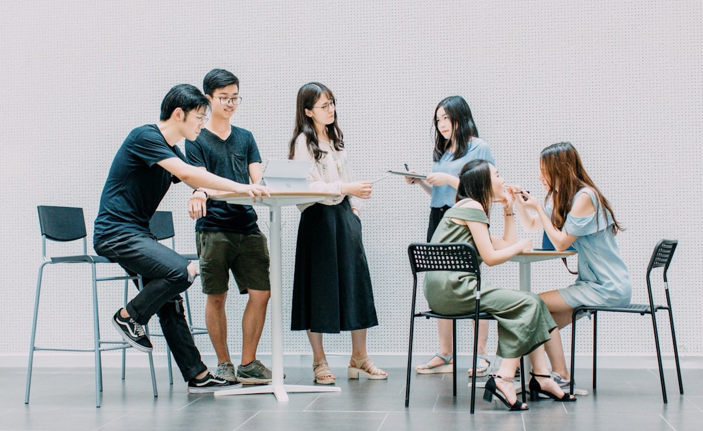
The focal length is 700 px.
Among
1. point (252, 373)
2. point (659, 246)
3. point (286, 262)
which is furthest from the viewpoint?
point (286, 262)

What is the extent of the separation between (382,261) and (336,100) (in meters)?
1.08

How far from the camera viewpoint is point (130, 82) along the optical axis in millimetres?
4676

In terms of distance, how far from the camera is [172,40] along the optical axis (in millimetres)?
4656

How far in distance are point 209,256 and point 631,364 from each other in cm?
259

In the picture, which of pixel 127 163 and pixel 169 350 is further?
pixel 169 350

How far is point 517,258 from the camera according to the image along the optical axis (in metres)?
3.26

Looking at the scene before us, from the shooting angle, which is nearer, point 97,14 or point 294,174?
point 294,174

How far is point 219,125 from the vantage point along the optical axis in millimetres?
3666

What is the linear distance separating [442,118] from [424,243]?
1.27m

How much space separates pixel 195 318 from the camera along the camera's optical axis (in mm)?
4582

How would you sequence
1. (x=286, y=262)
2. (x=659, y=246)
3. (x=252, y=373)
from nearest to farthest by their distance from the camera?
(x=659, y=246) → (x=252, y=373) → (x=286, y=262)

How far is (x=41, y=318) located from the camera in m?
4.68

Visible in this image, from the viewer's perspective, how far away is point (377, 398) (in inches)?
130

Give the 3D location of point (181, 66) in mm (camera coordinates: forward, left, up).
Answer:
(4645, 1135, 996)

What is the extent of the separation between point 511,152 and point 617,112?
0.67 metres

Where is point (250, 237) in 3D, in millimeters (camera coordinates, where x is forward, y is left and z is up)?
(3717, 536, -120)

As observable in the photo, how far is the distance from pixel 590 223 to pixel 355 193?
43.6 inches

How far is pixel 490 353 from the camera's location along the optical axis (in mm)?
4336

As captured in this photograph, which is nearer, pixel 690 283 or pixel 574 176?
pixel 574 176

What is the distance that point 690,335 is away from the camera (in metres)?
4.18

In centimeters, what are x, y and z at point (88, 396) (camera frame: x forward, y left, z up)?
(355, 134, -92)

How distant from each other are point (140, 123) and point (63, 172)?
62 centimetres
